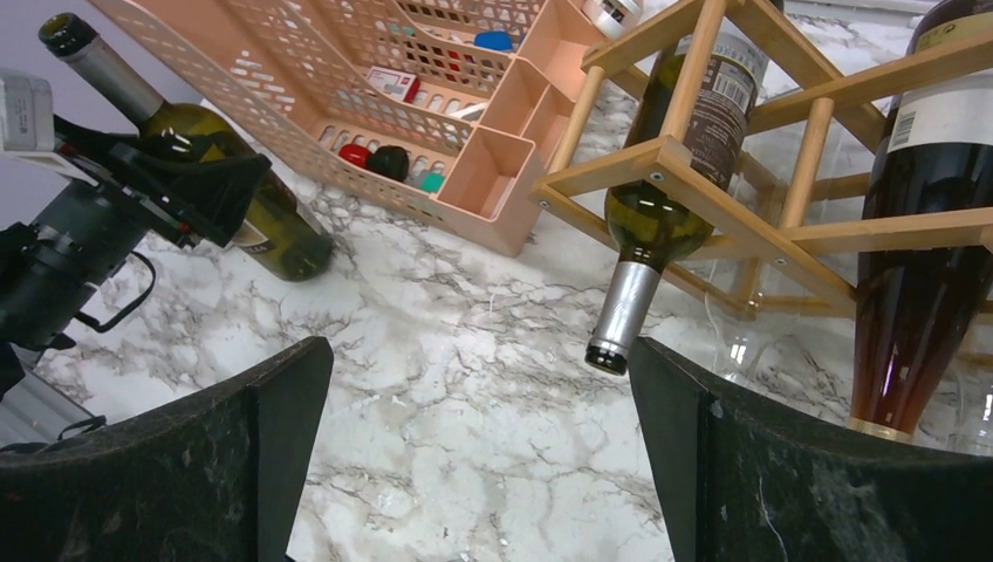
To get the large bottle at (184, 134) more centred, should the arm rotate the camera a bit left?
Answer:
yes
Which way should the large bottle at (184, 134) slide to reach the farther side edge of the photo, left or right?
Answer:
right
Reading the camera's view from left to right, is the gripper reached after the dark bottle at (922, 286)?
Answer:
no
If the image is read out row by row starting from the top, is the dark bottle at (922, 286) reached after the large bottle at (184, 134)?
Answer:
yes
